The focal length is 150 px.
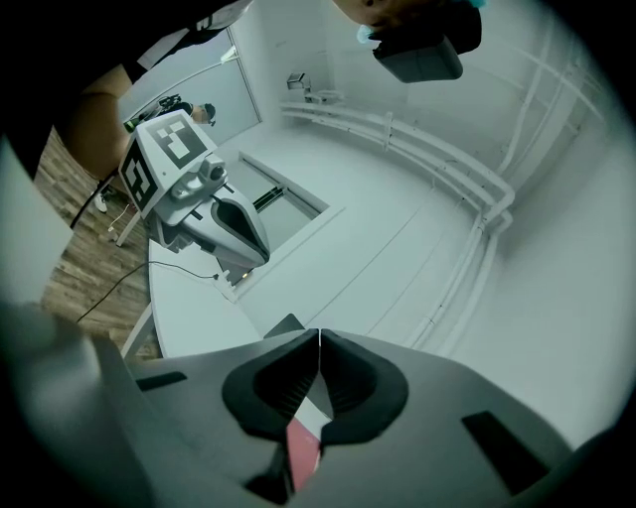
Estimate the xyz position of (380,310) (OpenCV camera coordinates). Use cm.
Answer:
(33.1, 29.1, 74.3)

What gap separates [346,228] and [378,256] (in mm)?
268

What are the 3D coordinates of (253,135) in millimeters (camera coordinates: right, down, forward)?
(-887, -1665, 1645)

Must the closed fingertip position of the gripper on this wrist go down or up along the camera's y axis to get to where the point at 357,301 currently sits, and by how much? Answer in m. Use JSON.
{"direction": "down", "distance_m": 0.194}

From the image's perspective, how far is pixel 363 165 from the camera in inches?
45.34

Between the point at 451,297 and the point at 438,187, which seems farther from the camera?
the point at 438,187

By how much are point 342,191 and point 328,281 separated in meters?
0.68

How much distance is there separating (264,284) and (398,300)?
0.79 m

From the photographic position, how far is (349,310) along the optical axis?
771 millimetres

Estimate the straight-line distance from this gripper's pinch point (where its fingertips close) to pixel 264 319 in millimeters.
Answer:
833

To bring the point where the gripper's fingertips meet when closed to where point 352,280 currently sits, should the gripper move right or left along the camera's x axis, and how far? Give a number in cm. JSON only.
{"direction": "right", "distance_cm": 19.9}

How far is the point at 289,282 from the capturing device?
2.882 ft

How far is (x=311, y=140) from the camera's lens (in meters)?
1.44

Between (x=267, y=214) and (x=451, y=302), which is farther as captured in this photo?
(x=267, y=214)

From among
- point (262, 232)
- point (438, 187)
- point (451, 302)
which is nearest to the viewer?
point (262, 232)

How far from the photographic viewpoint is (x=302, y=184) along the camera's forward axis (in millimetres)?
1169

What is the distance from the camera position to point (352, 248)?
35.19 inches

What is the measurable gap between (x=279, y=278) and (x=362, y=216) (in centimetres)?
66.7

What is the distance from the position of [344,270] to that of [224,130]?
7.750ft

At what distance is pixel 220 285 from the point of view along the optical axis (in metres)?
0.75

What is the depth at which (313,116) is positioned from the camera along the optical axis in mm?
1507

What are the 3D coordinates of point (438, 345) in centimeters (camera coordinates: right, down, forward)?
(65.7, 49.2, 61.2)

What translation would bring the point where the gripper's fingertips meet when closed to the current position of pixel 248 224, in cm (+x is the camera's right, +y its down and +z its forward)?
(-7.5, -9.0, 6.1)

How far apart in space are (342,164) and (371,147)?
16.20 inches

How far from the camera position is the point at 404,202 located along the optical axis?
94.9 cm

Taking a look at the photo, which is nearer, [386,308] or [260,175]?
[386,308]

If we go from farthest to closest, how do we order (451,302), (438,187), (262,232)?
(438,187) → (451,302) → (262,232)
